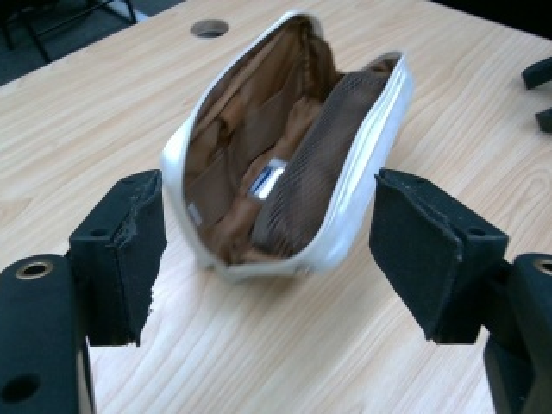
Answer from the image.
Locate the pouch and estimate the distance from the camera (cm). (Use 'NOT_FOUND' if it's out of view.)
(292, 163), 27 cm
